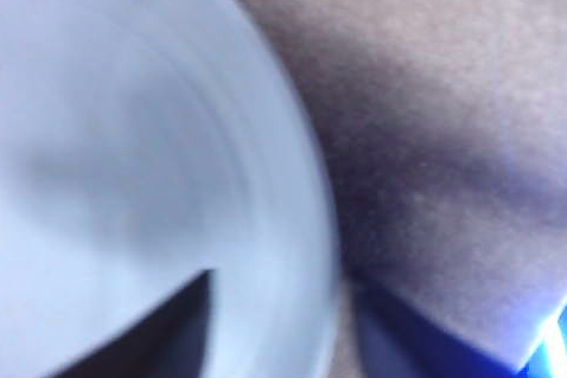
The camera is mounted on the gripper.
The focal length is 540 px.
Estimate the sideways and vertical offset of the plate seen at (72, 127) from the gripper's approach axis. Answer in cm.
6.4cm to the left, 2.7cm up
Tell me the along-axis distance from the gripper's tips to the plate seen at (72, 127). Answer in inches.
2.1in
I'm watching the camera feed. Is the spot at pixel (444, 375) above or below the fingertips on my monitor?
below
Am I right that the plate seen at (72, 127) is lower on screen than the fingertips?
no
